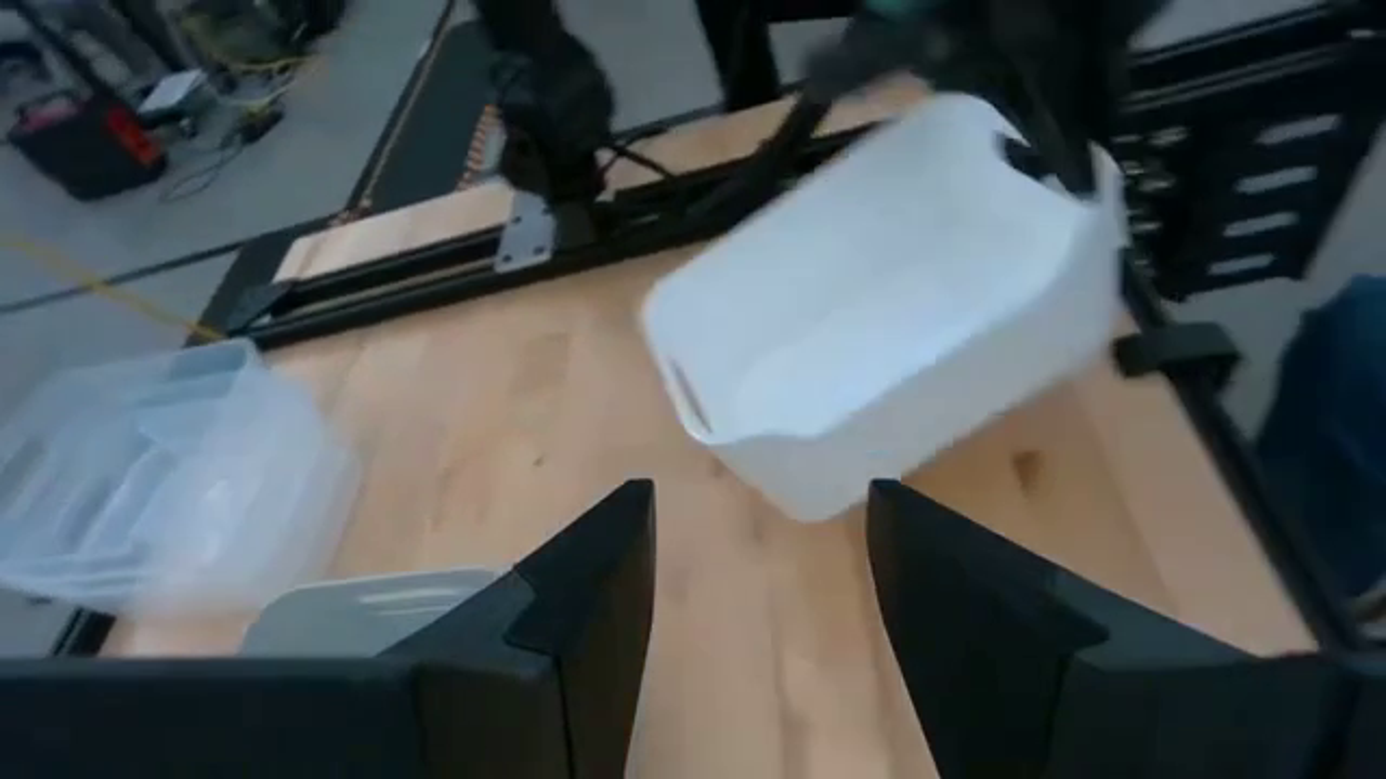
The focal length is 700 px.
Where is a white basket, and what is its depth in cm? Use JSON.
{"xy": [152, 490], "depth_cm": 53.4}
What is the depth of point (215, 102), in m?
3.402
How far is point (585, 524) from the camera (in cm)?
8.8
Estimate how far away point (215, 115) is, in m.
3.404
